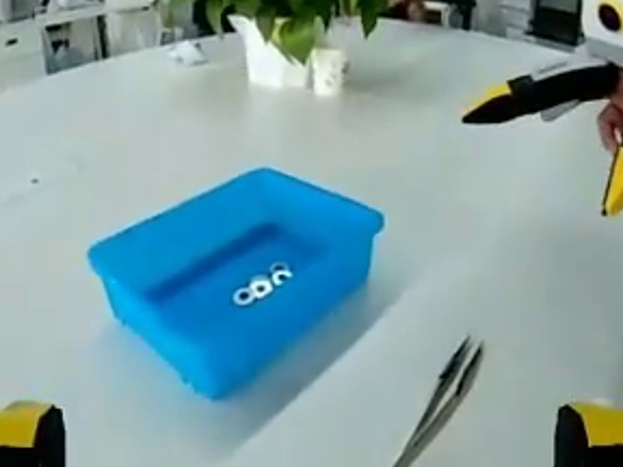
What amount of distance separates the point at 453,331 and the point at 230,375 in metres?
0.147

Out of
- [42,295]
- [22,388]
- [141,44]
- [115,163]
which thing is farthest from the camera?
[141,44]

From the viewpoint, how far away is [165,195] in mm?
434

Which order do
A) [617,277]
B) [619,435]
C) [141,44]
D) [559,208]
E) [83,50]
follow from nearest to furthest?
1. [619,435]
2. [617,277]
3. [559,208]
4. [141,44]
5. [83,50]

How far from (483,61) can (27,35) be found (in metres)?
2.594

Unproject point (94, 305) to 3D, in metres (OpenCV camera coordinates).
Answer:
(-0.155, 0.053, 0.297)

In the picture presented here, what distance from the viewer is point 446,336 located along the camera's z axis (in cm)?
28.6

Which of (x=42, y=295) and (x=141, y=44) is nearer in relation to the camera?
(x=42, y=295)

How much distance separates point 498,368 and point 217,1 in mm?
658

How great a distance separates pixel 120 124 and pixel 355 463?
1.874 ft

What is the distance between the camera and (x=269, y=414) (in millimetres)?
235

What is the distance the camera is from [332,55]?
68.3 centimetres

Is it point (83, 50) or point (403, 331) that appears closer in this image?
point (403, 331)

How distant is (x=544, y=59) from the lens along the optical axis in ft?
4.036

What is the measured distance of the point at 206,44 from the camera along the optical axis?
1149 millimetres

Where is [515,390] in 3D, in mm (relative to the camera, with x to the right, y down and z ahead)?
(123, 96, 245)

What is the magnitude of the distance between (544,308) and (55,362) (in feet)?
1.116

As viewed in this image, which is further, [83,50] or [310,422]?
[83,50]

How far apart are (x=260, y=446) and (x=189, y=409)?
0.151 feet

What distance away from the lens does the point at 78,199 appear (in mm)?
422

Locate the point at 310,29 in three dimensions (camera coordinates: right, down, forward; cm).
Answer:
(-0.1, -30.0, 62.5)

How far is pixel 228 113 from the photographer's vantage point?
0.642 meters

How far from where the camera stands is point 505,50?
1.275m
